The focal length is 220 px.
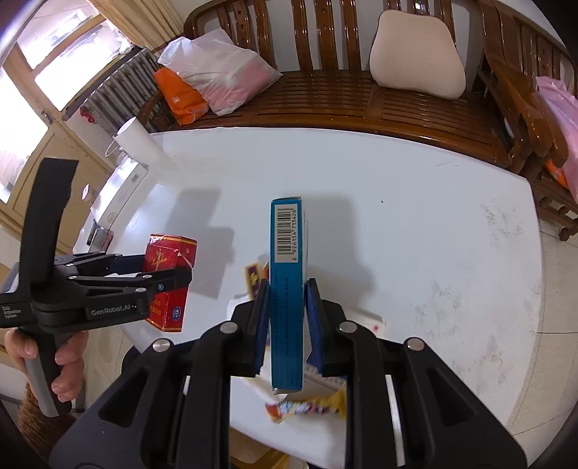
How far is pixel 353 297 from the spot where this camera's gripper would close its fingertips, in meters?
0.13

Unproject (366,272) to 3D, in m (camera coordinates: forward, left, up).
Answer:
(0.242, -0.089, -0.046)

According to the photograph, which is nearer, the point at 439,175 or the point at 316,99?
the point at 439,175

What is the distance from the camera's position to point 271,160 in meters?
0.36

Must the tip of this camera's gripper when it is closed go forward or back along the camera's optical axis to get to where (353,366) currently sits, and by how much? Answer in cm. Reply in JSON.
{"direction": "back", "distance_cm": 7.1}

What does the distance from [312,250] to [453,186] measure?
22.7 centimetres

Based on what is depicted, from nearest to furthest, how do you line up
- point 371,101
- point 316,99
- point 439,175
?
1. point 439,175
2. point 371,101
3. point 316,99

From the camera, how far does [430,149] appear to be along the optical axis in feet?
0.95

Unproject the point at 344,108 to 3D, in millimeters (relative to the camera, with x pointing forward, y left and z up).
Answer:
(690, -197, 441)

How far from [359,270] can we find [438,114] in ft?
2.42

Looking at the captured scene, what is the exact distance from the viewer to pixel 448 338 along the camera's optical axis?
0.18 m

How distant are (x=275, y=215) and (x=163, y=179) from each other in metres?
0.42

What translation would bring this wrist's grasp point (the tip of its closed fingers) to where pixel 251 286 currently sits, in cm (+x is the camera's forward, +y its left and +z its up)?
(7.9, 3.8, -1.7)

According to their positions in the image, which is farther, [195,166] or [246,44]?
[246,44]

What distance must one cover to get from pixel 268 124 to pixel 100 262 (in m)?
0.73

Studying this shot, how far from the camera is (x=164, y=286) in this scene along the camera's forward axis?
0.15 meters

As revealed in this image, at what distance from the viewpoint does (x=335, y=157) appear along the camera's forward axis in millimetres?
326

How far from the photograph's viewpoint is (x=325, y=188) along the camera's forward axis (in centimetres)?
30.6

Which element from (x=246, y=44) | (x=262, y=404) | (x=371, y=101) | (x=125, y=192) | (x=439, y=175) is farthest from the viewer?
(x=246, y=44)

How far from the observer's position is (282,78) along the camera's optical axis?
929 millimetres

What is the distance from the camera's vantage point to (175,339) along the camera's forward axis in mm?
261

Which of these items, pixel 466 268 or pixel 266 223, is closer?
pixel 466 268

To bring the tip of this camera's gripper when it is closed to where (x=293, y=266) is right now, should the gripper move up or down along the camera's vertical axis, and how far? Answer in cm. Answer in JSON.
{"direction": "up", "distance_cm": 1.9}

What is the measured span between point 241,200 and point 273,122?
532 millimetres

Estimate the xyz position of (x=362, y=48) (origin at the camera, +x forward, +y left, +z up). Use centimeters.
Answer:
(72.4, -33.7, 84.6)

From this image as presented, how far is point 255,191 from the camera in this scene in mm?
337

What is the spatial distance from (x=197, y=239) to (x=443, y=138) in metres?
0.72
